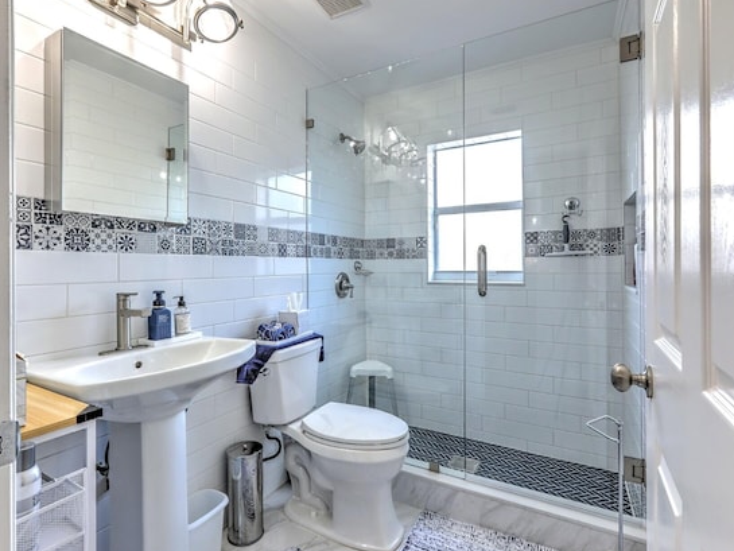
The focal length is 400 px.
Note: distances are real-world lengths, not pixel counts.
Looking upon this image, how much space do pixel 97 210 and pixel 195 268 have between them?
436mm

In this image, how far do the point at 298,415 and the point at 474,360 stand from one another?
1183 mm

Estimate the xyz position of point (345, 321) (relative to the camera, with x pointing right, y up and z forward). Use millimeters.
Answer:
(-146, -297, 2622)

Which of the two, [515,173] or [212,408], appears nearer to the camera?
[212,408]

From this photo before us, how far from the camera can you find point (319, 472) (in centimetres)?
182

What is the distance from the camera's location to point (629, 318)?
1.98m

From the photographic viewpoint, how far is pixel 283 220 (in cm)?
213

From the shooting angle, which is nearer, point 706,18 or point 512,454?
point 706,18

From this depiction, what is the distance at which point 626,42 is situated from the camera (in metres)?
1.87

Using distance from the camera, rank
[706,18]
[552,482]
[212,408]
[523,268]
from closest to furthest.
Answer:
[706,18]
[212,408]
[552,482]
[523,268]

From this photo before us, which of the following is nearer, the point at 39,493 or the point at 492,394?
the point at 39,493

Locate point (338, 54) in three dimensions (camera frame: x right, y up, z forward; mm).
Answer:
(-169, 1289, 2328)

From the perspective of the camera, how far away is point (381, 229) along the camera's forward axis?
2743 millimetres

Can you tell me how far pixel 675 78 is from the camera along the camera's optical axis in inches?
24.4

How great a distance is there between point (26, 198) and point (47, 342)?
0.42 m

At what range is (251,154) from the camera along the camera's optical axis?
6.26 ft

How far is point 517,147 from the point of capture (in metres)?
2.45

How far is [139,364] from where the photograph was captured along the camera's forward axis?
4.21 feet

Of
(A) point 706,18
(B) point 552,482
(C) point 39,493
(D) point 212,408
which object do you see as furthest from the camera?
(B) point 552,482

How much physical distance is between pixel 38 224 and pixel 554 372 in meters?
2.49

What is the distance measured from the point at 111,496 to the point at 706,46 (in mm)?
1655

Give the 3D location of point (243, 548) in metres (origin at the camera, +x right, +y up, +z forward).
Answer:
(-0.52, -1.13, 1.66)

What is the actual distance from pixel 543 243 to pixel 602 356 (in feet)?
2.24
